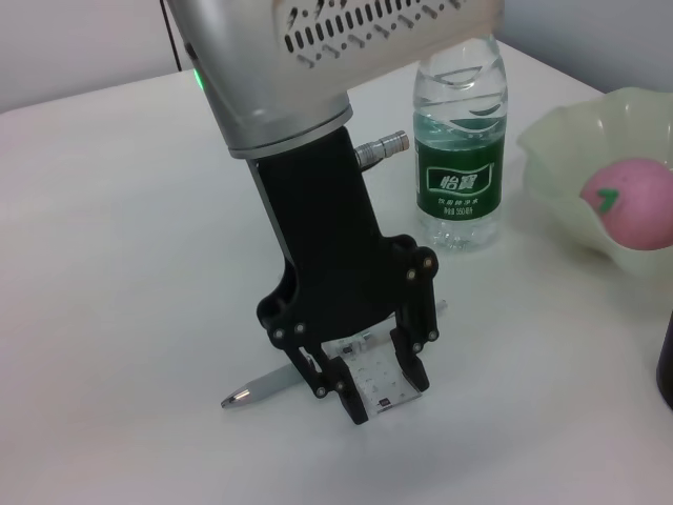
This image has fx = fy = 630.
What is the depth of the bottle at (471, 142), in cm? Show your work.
Physical size ≈ 5.6 cm
Endpoints: (416, 142), (504, 142)
Size in the image = 504 - 416 = 88 px
Depth = focal length * physical size / size in the image = 630 * 5.6 / 88 = 40.1 cm
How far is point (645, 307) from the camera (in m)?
0.39
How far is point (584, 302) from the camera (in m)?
0.40
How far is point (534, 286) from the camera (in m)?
0.42
